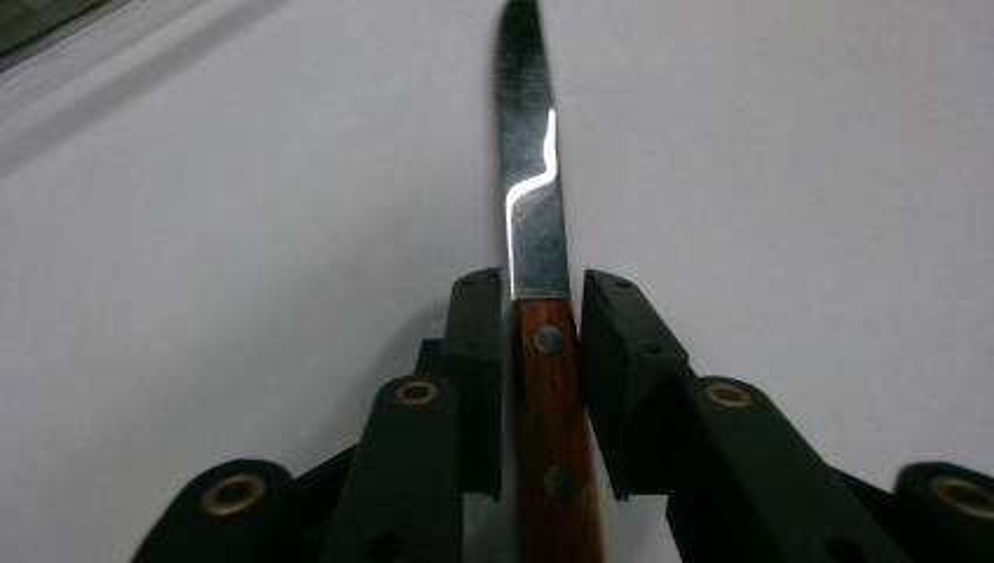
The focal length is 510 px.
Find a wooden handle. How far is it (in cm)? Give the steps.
Location: (561, 519)
Edges: (519, 433), (587, 430)
Size in pixels = sqrt((587 - 519)**2 + (433 - 430)**2) = 68 px
Actual size ~ 1.2 cm
Depth = focal length * actual size / size in pixels = 510 * 1.2 / 68 = 9.0 cm
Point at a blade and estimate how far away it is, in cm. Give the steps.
Location: (526, 111)
Edges: (502, 151), (556, 147)
Size in pixels = sqrt((556 - 502)**2 + (151 - 147)**2) = 54 px
Actual size ~ 1.4 cm
Depth = focal length * actual size / size in pixels = 510 * 1.4 / 54 = 13.2 cm
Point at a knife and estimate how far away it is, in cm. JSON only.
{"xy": [556, 486], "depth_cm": 8.4}
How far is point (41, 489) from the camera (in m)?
0.097
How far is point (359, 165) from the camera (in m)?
0.129
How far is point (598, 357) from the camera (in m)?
0.084
